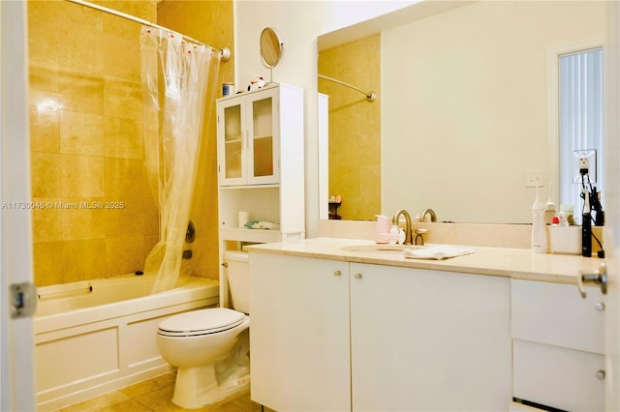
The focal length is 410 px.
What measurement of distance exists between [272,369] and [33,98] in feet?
7.52

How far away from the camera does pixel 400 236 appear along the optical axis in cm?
200

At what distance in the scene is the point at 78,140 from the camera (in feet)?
9.50

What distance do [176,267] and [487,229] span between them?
1889mm

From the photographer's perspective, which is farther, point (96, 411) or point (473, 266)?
point (96, 411)

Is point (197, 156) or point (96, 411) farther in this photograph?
point (197, 156)

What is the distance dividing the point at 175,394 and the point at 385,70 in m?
2.07

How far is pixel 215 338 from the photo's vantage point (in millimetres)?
2139

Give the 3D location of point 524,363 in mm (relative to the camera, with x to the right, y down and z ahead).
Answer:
(657, 482, 1264)

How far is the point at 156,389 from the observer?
240 cm

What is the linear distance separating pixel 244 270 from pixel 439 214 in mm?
1211

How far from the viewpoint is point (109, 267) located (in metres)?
3.06

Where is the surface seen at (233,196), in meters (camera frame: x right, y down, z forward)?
(-0.50, -0.06, 2.73)

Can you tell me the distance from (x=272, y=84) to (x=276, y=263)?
1.05m

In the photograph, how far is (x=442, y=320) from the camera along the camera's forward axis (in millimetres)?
1425

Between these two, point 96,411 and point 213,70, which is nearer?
point 96,411

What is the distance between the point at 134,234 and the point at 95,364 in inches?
44.5

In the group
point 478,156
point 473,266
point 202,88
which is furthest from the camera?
point 202,88

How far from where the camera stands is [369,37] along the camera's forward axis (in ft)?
7.25

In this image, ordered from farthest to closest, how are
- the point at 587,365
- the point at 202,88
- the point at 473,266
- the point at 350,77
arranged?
1. the point at 202,88
2. the point at 350,77
3. the point at 473,266
4. the point at 587,365

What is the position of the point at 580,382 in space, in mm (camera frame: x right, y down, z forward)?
(766, 500, 1169)

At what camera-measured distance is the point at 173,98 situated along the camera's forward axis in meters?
2.57

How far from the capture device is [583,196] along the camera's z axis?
1.58 meters
